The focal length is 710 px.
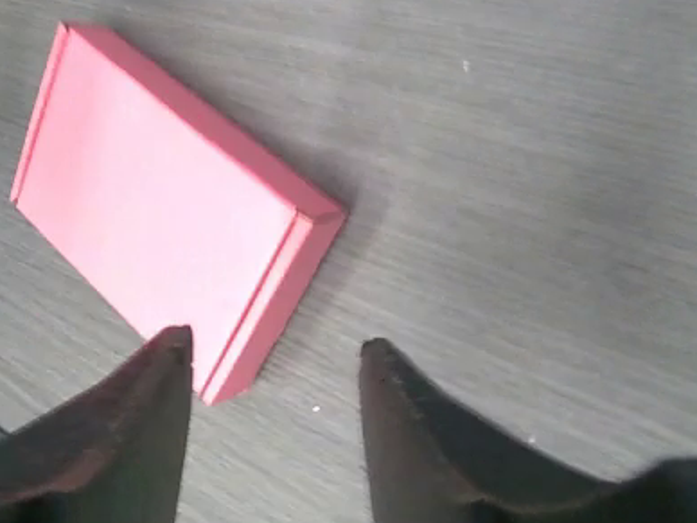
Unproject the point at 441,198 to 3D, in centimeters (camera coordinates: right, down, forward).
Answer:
(2.7, -1.9, 21.4)

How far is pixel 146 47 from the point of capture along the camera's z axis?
0.263 m

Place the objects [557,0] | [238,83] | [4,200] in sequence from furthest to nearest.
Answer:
1. [4,200]
2. [238,83]
3. [557,0]

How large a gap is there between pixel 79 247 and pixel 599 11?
19.5 cm

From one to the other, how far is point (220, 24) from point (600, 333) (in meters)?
0.160

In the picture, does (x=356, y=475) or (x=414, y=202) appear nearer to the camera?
(x=414, y=202)

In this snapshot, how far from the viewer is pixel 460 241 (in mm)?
214

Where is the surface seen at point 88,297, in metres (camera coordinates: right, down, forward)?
(-0.116, 0.016, 0.306)

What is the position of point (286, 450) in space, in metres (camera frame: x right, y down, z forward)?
(-0.024, 0.071, 0.262)

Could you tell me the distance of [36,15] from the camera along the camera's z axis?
0.291 m

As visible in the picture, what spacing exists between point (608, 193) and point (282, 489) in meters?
0.160

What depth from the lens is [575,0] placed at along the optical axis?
7.33 inches

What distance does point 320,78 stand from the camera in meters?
0.227

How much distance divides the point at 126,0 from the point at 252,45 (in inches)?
2.53

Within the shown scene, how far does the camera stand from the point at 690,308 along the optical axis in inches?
7.31

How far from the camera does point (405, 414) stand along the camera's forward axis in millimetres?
97

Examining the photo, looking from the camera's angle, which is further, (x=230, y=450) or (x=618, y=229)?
(x=230, y=450)

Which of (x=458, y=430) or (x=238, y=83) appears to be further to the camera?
(x=238, y=83)

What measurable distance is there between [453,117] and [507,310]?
0.191ft

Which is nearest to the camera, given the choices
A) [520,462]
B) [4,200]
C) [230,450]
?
[520,462]

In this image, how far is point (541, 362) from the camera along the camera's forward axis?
208 mm

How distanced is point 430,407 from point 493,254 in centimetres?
11.4

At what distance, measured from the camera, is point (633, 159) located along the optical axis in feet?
0.611
